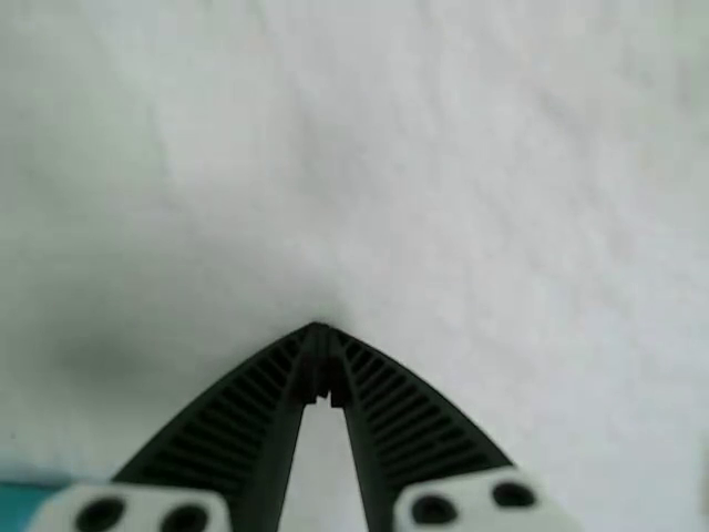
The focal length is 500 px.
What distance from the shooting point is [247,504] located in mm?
78

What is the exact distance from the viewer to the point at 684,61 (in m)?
0.096

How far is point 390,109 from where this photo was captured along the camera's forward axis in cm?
10.0

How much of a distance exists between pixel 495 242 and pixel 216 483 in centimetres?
7.3

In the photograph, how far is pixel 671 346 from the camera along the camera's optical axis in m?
0.118

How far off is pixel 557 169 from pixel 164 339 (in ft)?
0.315

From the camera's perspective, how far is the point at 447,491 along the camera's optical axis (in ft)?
0.252

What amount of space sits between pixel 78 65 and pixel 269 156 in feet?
0.132

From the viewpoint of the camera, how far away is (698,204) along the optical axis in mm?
106

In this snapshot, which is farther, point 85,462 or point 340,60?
point 85,462

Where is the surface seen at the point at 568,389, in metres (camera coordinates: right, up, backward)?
(0.052, -0.030, -0.123)

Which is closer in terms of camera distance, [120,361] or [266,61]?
[266,61]

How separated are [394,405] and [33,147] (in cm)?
9.0

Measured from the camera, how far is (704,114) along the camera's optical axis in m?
0.100

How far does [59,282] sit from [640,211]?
5.08 inches

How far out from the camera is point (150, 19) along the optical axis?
95 millimetres

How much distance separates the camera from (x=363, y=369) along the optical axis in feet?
0.351

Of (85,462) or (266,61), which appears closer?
(266,61)

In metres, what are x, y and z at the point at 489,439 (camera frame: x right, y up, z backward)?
(0.024, -0.031, -0.090)

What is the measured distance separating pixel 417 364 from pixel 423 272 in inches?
0.94

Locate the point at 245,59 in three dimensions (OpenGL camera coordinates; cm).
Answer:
(-2.1, 4.0, -9.7)
